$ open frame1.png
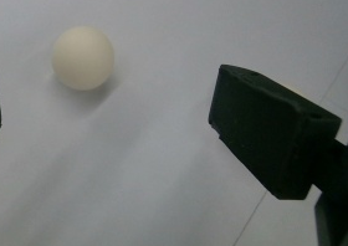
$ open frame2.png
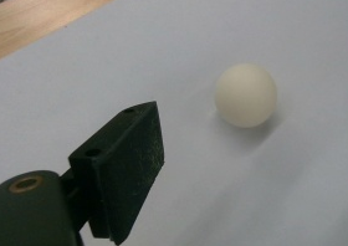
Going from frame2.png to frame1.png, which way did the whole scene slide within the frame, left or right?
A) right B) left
B
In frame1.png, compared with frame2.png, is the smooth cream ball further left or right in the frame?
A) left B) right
A
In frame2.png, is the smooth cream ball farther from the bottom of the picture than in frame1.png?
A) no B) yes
A
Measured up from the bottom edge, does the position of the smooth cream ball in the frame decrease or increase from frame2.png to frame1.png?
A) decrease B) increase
B
